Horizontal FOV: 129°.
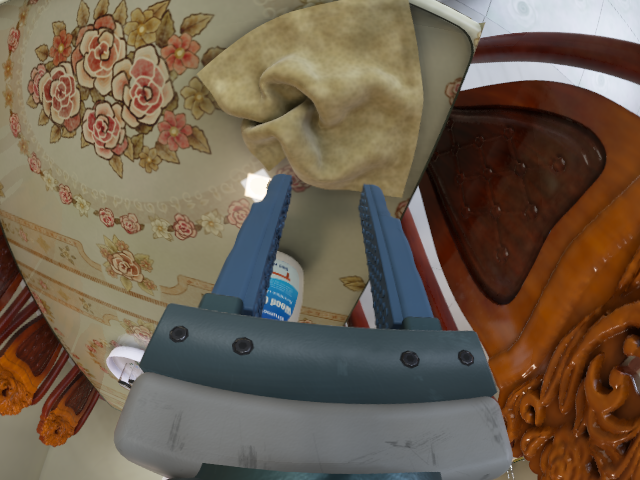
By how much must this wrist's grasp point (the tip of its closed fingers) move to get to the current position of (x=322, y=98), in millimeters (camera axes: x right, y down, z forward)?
(-1, -112, 92)

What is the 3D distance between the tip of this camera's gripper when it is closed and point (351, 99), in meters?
0.156

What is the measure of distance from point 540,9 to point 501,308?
1.322 metres

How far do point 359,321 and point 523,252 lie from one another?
377mm

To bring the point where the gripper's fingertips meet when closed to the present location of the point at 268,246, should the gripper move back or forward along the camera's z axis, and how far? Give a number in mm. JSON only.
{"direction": "back", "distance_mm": 63}

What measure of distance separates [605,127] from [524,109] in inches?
4.60

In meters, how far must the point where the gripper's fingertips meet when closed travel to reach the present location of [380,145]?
0.172

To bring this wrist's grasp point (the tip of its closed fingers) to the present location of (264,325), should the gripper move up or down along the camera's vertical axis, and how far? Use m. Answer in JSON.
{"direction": "down", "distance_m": 0.048}

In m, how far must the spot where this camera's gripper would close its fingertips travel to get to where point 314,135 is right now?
0.164

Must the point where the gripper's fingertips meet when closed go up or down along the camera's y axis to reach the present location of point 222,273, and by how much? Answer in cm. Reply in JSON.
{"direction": "down", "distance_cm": 3.9}

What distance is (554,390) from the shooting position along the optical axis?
0.171 m

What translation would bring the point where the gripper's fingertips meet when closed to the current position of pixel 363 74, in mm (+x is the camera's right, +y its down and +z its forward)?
(41, -141, 89)

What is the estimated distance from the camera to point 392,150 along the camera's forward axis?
0.312 metres

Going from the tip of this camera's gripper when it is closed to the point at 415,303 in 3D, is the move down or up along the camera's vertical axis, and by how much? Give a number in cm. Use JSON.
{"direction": "down", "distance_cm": 4.9}

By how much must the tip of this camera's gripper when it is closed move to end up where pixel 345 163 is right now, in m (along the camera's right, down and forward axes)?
(0.025, -0.057, 0.143)

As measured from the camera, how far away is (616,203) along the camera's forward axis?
0.142 m

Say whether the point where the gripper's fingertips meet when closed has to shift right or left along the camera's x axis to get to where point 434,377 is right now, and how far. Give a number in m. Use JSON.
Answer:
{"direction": "right", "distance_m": 0.021}

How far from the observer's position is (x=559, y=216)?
210mm

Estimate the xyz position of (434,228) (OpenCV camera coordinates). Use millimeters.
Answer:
(171, -17, 400)

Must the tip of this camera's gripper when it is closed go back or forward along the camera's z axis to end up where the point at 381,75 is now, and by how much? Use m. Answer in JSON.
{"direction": "forward", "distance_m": 0.092}
